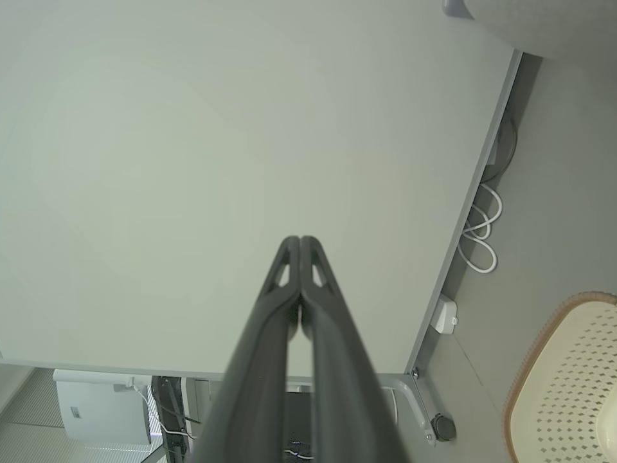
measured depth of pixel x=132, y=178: 25.1 in.
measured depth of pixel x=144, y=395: 44.3 in.
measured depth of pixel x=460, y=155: 26.4 in.
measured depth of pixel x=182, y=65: 21.9 in.
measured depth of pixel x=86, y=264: 28.2 in.
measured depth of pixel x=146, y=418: 47.5 in.
